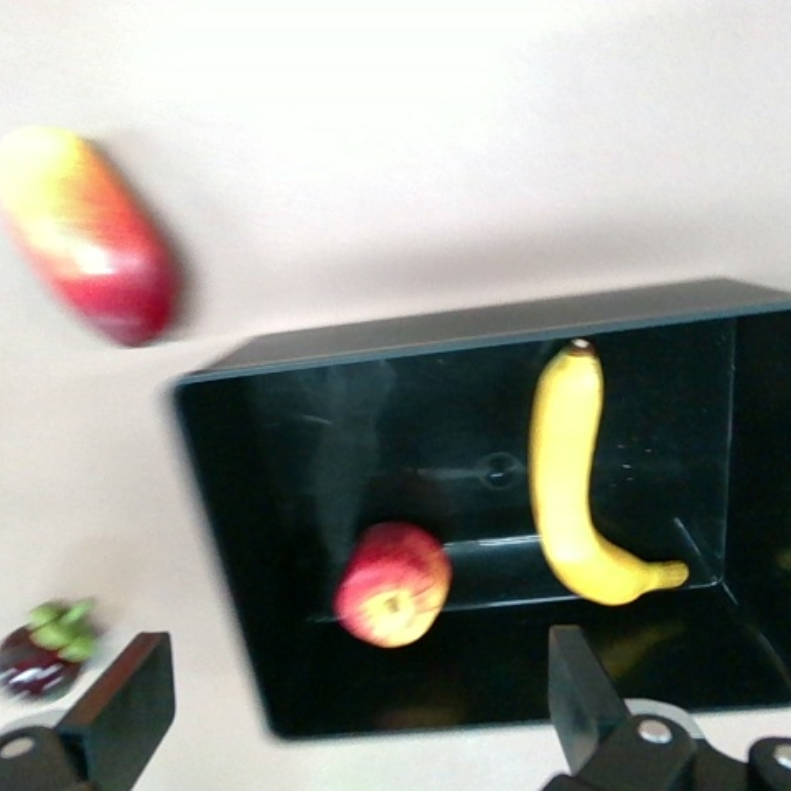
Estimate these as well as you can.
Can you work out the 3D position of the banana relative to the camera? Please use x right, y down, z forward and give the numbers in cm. [10.6, 5.1, 39.3]
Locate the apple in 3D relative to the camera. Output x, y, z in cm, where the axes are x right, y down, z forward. [-0.8, 11.2, 39.4]
